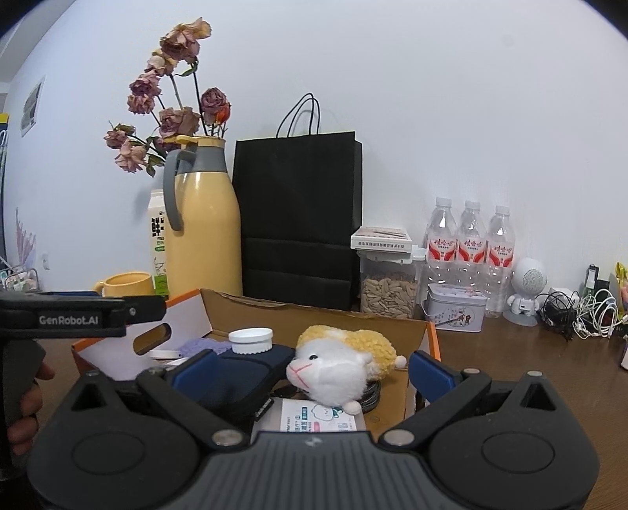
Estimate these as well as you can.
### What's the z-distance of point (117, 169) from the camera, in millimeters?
About 767 millimeters.

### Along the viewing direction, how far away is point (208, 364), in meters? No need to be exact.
About 0.12 meters.

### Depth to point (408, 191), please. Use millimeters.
About 558 millimeters.

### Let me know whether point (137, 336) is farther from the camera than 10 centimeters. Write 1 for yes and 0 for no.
1

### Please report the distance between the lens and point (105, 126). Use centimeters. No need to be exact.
About 74 centimeters.

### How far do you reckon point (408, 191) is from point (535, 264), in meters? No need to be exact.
About 0.31 meters.

